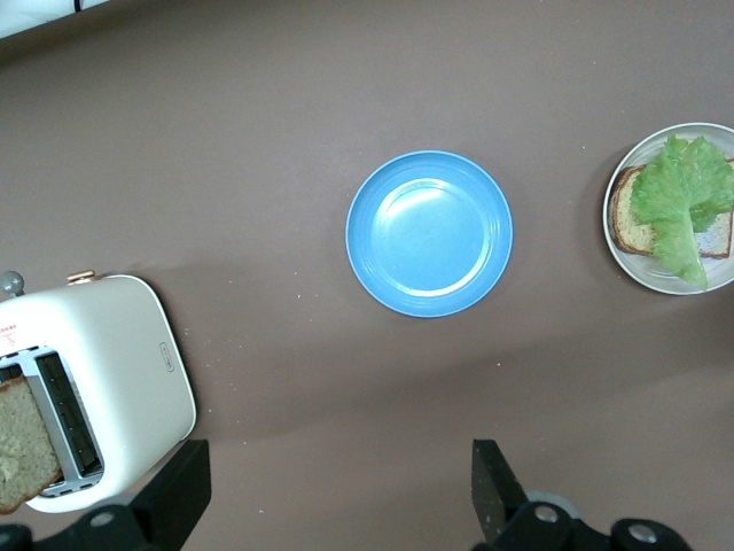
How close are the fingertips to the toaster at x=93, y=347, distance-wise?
approx. 0.378 metres
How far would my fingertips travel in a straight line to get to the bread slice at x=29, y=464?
approx. 0.413 metres
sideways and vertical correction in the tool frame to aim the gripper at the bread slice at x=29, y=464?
left by 0.311 metres, down by 0.132 metres
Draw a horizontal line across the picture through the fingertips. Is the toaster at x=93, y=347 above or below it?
above
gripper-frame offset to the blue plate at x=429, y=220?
right by 0.082 metres, up by 0.101 metres, forward by 0.393 metres
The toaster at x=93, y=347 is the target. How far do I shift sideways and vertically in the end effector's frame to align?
left by 0.264 metres, down by 0.027 metres
